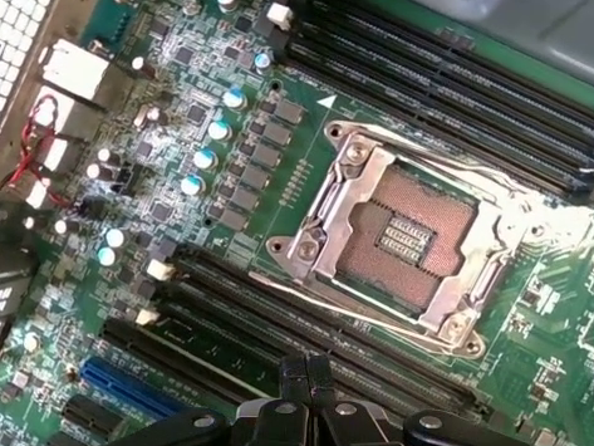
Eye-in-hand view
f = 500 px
- camera-to-pixel 131,187 distance: 22cm
- pixel 397,166 z distance from camera: 21cm
- Euclidean distance pixel 406,131 to pixel 133,300: 14cm
- pixel 406,131 depth estimate: 21cm
- pixel 133,300 depth value: 22cm
- nearer to lens (pixel 24,334 / pixel 289,418): Pixel 289,418
- pixel 477,195 depth (from camera): 21cm
